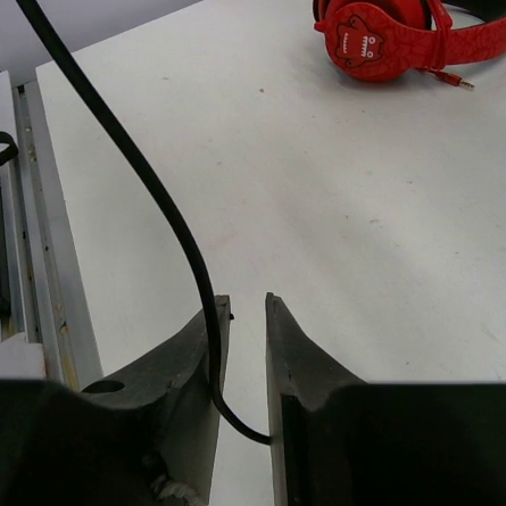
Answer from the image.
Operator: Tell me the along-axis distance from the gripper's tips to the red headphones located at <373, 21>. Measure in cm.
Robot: approx. 28.0 cm
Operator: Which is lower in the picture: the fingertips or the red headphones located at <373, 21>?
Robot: the fingertips
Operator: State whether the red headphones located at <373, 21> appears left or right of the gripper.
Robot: right
